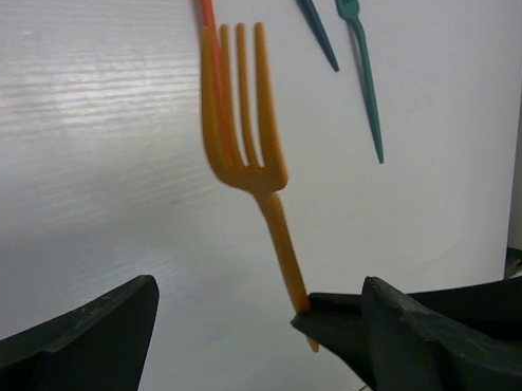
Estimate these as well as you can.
Lateral offset, tool tip to the teal utensil at (351, 6)? Reply in plain English.

The sideways correction needed to align the end effector with the teal utensil at (351, 6) is 7.2 centimetres to the right.

Measured only along the gripper's pointing direction, how far away from the fingertips is the teal utensil at (351, 6)? Reply in plain English.

Looking down the gripper's axis, the fingertips are behind the teal utensil at (351, 6) by 26.4 centimetres.

